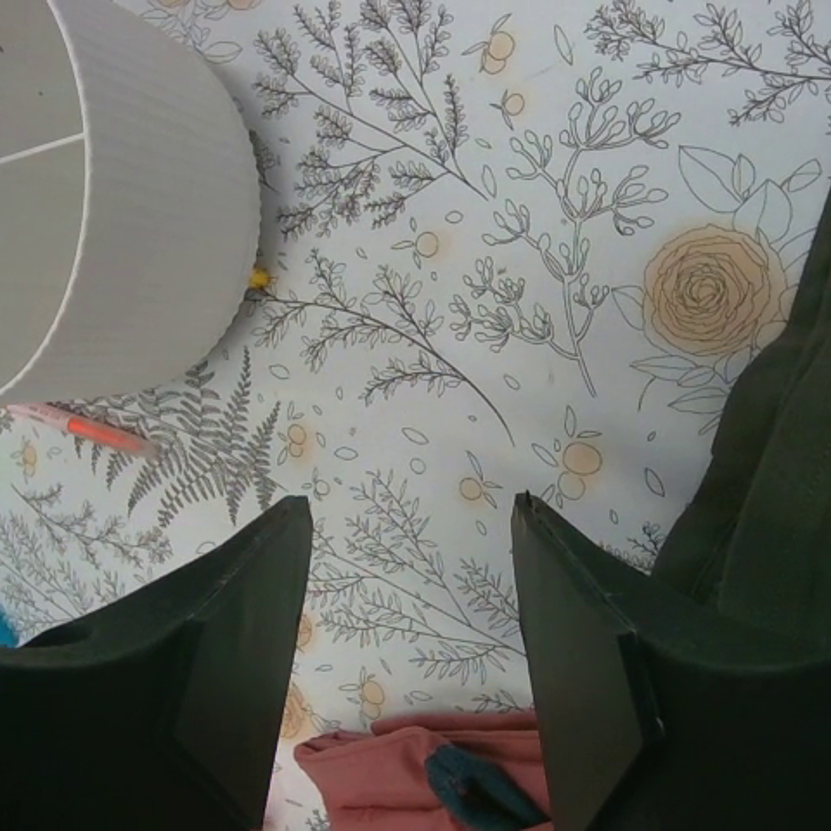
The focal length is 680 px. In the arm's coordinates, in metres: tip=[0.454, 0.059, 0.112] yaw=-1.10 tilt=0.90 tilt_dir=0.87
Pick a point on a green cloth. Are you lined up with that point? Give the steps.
Green cloth: at (821, 532)
Going straight down, the gripper lands at: (536, 462)
Error right in the image ≈ 0.084 m
Error up in the image ≈ -0.010 m
Image right, in the arm's axes = (cos(yaw), sin(yaw)) = (cos(-1.10), sin(-1.10)) = (0.454, -0.891)
Image up, in the arm's axes = (-sin(yaw), cos(yaw)) = (0.891, 0.454)
Move = error right · image right + error up · image up = 0.084 · (0.454, -0.891) + (-0.010) · (0.891, 0.454) = (0.029, -0.079) m
Target = tip + move = (0.454, 0.059) + (0.029, -0.079) = (0.483, -0.020) m
Length of the move = √(0.029² + (-0.079)²) = 0.084 m
Lined up (within 0.02 m)? 0.084 ≥ 0.02, so no
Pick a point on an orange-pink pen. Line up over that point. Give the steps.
Orange-pink pen: at (71, 423)
Going straight down, the gripper lands at: (536, 462)
Error right in the image ≈ -0.238 m
Error up in the image ≈ 0.007 m
Image right, in the arm's axes = (cos(yaw), sin(yaw)) = (cos(-1.10), sin(-1.10)) = (0.454, -0.891)
Image up, in the arm's axes = (-sin(yaw), cos(yaw)) = (0.891, 0.454)
Move = error right · image right + error up · image up = -0.238 · (0.454, -0.891) + 0.007 · (0.891, 0.454) = (-0.102, 0.215) m
Target = tip + move = (0.454, 0.059) + (-0.102, 0.215) = (0.352, 0.274) m
Length of the move = √((-0.102)² + 0.215²) = 0.238 m
Lined up to begin with (within 0.02 m)? 0.238 ≥ 0.02, so no
